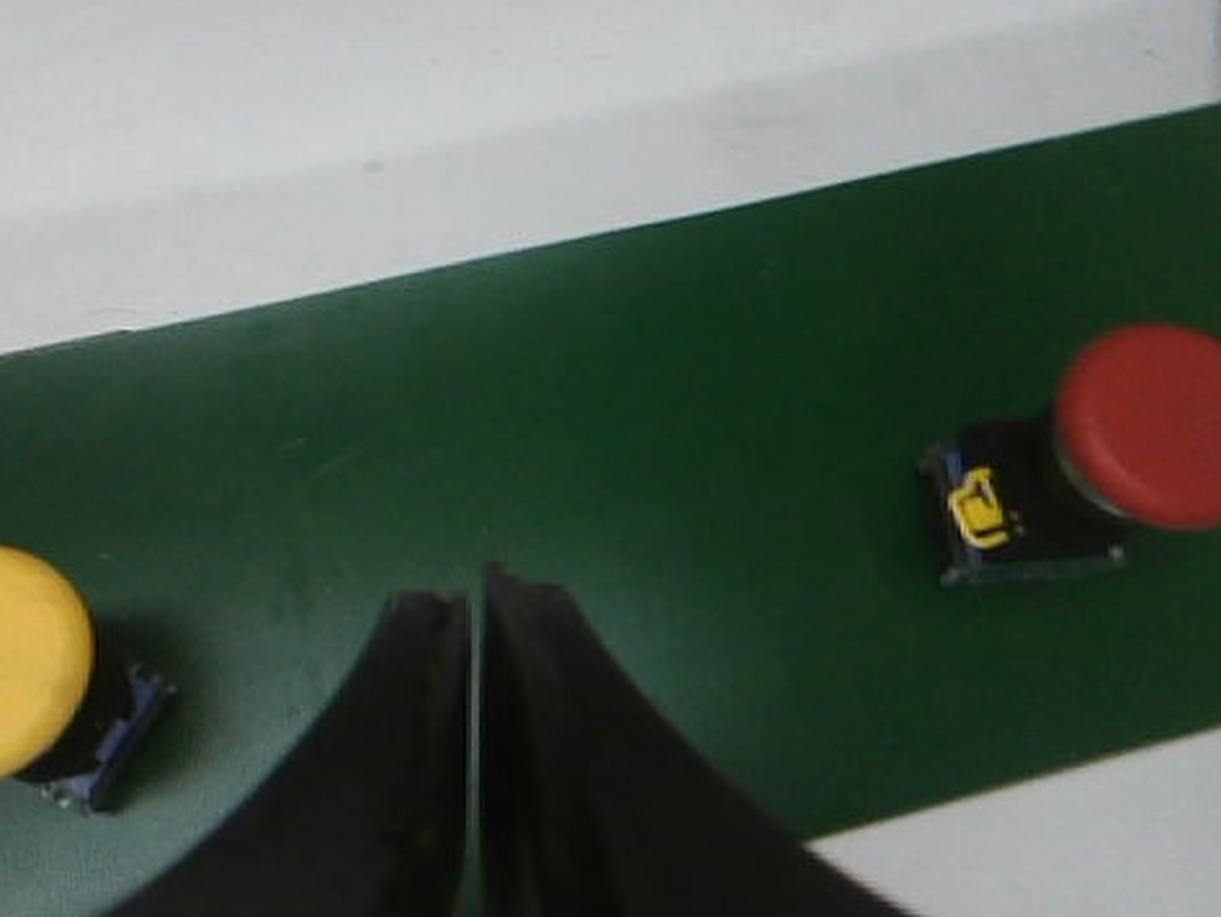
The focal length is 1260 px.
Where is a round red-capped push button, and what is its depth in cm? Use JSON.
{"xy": [1168, 423], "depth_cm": 23.3}
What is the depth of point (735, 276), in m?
0.31
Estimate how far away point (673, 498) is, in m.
0.29
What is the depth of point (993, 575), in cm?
27.6
